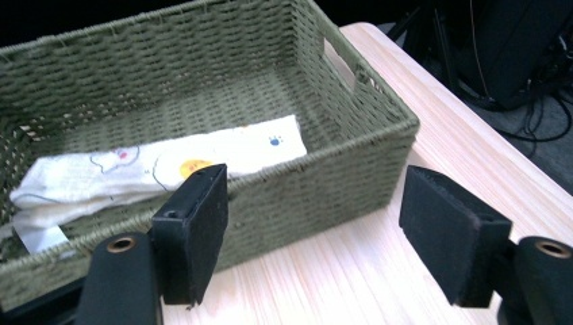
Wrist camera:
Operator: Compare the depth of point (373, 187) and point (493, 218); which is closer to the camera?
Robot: Point (493, 218), by the look of it.
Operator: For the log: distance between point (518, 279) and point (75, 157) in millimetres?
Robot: Straight line: 390 millimeters.
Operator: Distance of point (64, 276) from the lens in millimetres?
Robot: It's about 187 millimeters away.
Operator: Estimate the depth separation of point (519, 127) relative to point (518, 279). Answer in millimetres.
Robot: That's about 1156 millimeters.
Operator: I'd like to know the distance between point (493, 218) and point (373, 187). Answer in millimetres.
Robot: About 196 millimeters, straight-line.
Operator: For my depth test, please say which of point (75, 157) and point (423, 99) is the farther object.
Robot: Point (423, 99).
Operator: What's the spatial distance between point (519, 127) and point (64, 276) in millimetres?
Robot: About 1535 millimeters, straight-line.
